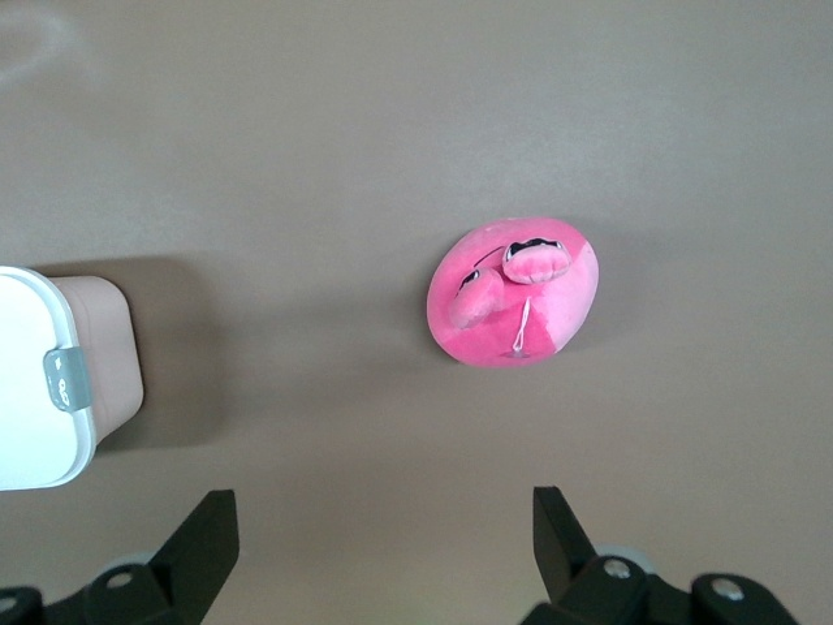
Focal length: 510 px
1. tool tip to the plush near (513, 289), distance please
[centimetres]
About 31.7 cm.
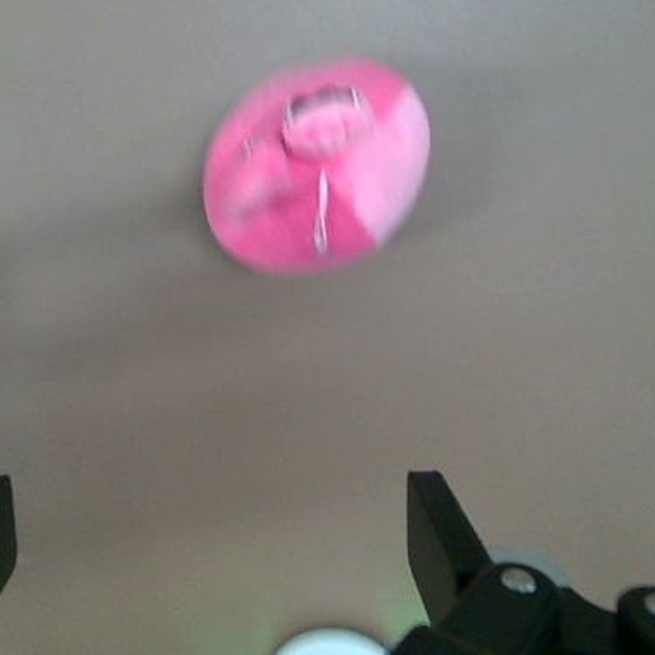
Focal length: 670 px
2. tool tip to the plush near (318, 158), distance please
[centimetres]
About 30.1 cm.
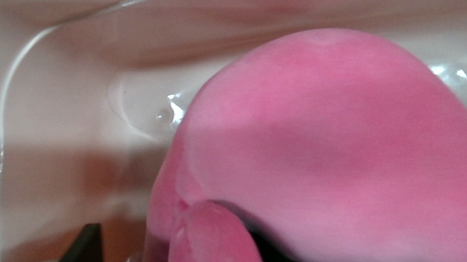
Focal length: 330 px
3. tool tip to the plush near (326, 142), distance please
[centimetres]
About 9.2 cm.
